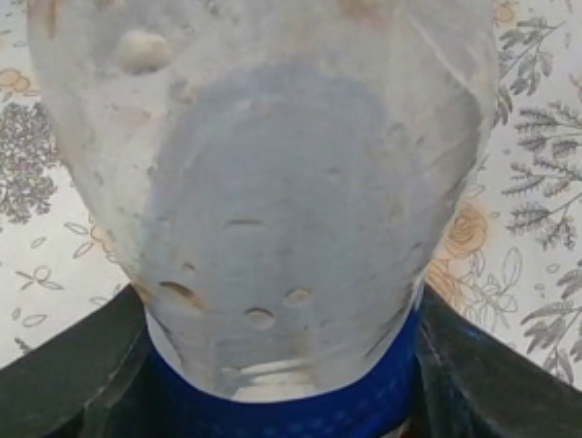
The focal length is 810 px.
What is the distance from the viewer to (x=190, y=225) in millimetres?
72

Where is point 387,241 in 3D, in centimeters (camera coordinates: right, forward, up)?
(0.9, 7.6, -0.2)

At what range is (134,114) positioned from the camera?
71 mm

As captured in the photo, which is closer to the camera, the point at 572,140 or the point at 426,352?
the point at 426,352

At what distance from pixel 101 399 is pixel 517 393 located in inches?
1.64

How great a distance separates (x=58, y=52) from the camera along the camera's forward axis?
0.244 feet

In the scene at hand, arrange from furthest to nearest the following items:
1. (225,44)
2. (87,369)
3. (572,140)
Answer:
(572,140), (87,369), (225,44)

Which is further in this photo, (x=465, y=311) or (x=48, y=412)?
(x=465, y=311)

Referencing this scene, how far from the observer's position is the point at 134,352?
9.6cm

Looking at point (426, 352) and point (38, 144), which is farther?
point (38, 144)

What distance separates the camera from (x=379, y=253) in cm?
7.6

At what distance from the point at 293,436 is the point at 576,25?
1.383ft

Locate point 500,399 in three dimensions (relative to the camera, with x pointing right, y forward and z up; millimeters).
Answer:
(21, 80, -18)

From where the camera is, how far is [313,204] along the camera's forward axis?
70mm

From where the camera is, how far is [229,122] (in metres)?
0.067

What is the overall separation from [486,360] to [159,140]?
4.6cm

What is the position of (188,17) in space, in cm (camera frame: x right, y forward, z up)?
(-0.9, 6.6, 1.7)

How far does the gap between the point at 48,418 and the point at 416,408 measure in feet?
0.137

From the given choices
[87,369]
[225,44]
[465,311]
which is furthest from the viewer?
[465,311]

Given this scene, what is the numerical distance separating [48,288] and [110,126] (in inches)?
11.60

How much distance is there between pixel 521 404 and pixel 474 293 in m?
0.303

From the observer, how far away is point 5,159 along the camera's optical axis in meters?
0.374

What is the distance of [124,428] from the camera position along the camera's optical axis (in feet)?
0.282
